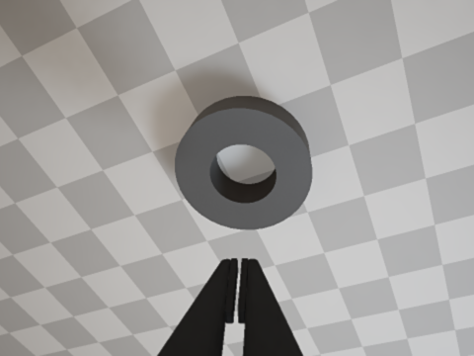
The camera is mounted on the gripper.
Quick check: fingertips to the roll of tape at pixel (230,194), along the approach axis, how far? Approx. 5.2 cm.
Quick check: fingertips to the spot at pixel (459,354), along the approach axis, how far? Approx. 6.1 cm.
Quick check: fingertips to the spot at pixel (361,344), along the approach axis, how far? Approx. 6.5 cm.
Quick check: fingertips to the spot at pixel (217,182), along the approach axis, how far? Approx. 5.3 cm.
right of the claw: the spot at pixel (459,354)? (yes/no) Yes.
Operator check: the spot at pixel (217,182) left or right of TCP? Left.
